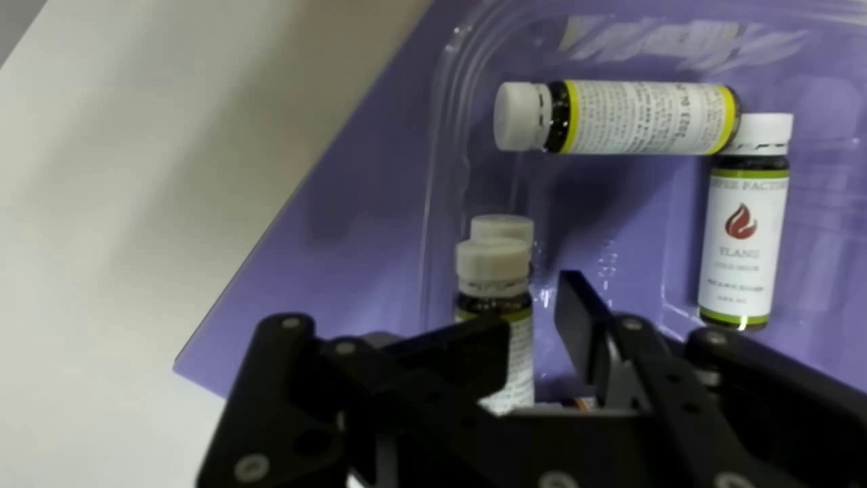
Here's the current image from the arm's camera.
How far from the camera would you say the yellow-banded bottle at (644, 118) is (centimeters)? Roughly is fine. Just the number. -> 16
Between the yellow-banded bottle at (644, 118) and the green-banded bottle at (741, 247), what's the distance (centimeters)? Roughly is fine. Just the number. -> 6
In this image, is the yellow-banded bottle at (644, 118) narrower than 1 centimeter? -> nope
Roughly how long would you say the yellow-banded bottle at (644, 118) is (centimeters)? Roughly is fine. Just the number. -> 9
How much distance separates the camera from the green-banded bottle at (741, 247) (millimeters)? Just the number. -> 184
